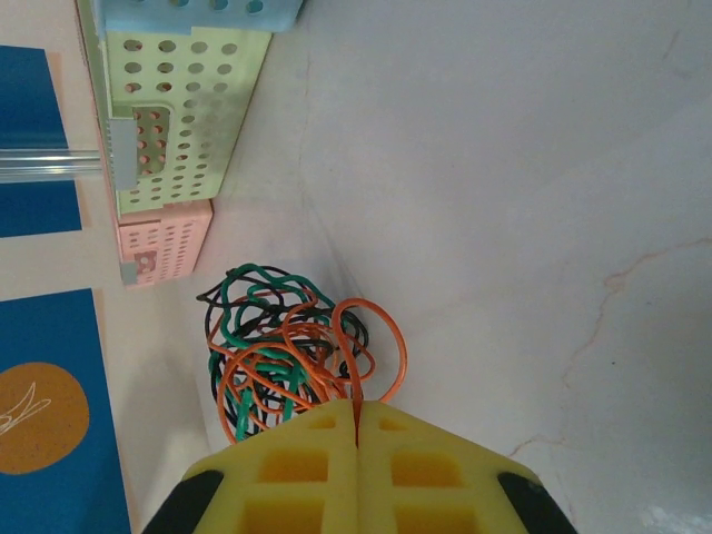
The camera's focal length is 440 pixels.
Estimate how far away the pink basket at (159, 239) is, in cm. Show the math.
True size ≈ 8.0 cm
Edge pixels: (121, 254), (206, 233)
Apparent size = sqrt((206 - 121)^2 + (254 - 233)^2) = 88 px
Distance from the camera = focal length * true size / apparent size = 440 * 8.0 / 88 = 40.0 cm
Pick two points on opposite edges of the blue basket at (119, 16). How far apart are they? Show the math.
True size ≈ 8.1 cm
Edge pixels: (96, 20), (295, 20)
Apparent size = 295 - 96 = 199 px
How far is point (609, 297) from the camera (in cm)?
9.5
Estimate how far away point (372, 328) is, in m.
0.187
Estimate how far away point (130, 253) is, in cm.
40.9
